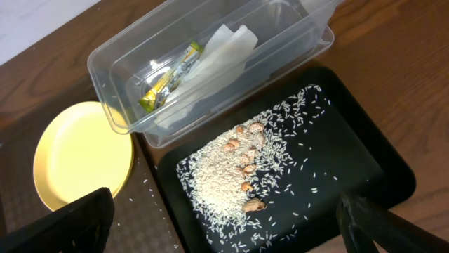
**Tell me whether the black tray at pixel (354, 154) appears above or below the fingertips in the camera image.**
Above.

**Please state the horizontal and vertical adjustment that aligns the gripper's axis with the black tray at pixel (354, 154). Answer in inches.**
Right 6.8 in and down 3.4 in.

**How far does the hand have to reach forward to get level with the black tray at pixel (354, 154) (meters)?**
0.184 m.

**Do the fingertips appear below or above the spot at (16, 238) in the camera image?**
Above.

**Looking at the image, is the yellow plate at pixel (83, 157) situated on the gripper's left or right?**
Left.

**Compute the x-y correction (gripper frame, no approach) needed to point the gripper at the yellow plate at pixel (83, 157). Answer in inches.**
Left 9.4 in and down 5.4 in.

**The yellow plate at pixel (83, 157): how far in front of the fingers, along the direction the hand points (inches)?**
10.0 in.

